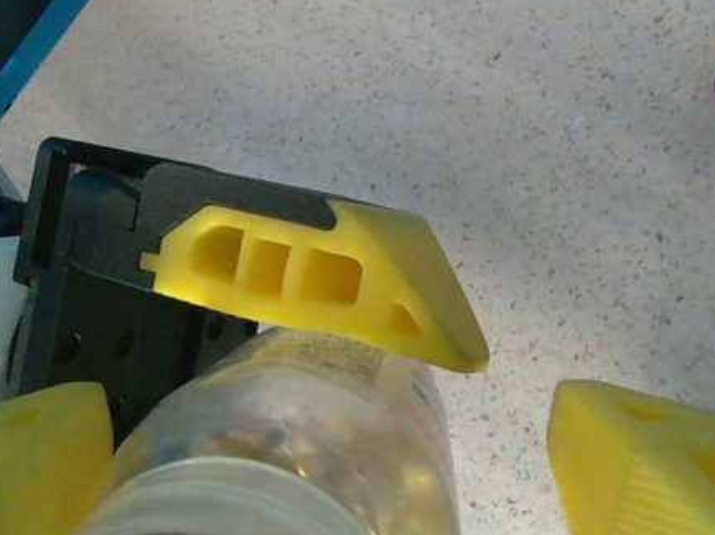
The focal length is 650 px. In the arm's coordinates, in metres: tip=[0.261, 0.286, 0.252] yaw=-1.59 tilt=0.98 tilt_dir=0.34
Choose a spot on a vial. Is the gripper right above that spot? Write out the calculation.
Vial: at (318, 415)
Where the gripper would land: (330, 413)
Gap right in the image ≈ 0.002 m
Gap up in the image ≈ 0.000 m
Image right, in the arm's axes = (cos(yaw), sin(yaw)) = (cos(-1.59), sin(-1.59)) = (-0.019, -1.000)
Image up, in the arm's axes = (-sin(yaw), cos(yaw)) = (1.000, -0.019)
Move = gap right · image right + gap up · image up = 0.002 · (-0.019, -1.000) + 0.000 · (1.000, -0.019) = (0.000, -0.002) m
Target = tip + move = (0.261, 0.286) + (0.000, -0.002) = (0.261, 0.284) m
Distance to move = √(0.000² + (-0.002)²) = 0.002 m
Lined up (within 0.02 m)? 0.002 < 0.02, so yes
